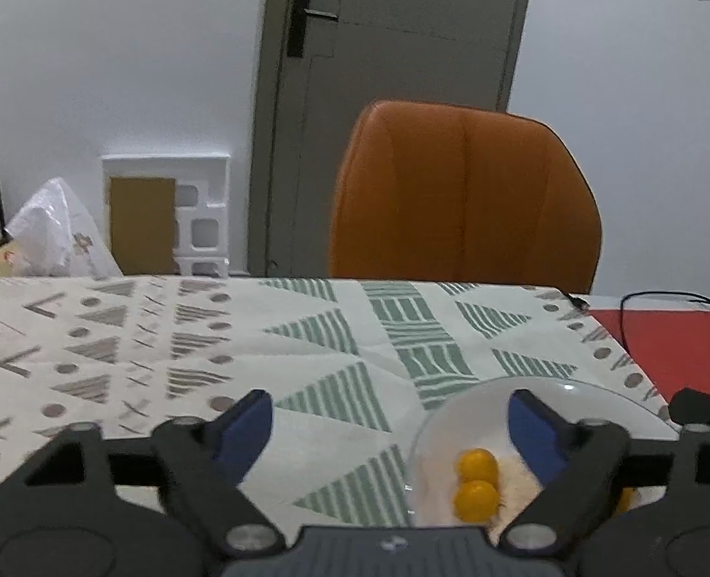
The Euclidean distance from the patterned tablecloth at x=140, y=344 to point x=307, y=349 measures 5.3 inches.
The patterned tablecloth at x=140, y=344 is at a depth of 14.0 inches.
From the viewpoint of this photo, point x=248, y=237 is 66.7 inches away.
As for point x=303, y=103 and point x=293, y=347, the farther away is point x=303, y=103.
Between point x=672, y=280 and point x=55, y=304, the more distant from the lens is point x=672, y=280.
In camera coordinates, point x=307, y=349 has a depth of 14.7 inches.
